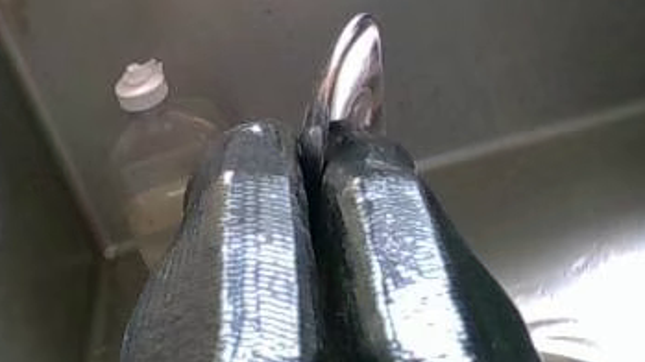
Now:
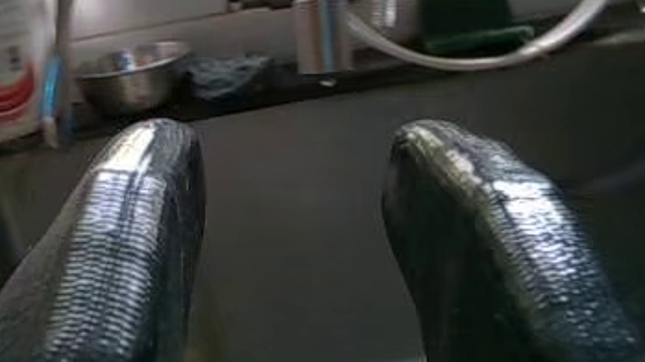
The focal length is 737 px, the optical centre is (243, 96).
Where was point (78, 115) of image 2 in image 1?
out of view
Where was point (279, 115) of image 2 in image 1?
out of view
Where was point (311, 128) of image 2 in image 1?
out of view
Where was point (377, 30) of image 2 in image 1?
out of view
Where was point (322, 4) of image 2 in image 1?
out of view
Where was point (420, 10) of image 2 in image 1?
out of view
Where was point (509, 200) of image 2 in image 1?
on the gripper
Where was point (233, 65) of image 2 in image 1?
out of view
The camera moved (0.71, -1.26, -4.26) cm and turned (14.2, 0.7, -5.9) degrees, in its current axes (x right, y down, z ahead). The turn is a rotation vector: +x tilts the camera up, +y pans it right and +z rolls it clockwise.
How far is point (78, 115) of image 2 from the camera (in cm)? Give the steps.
Match in image 1: out of view, so can't triangulate
Estimated depth ≈ 50.1 cm
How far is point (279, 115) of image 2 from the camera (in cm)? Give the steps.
Match in image 1: out of view, so can't triangulate
Estimated depth ≈ 48.9 cm
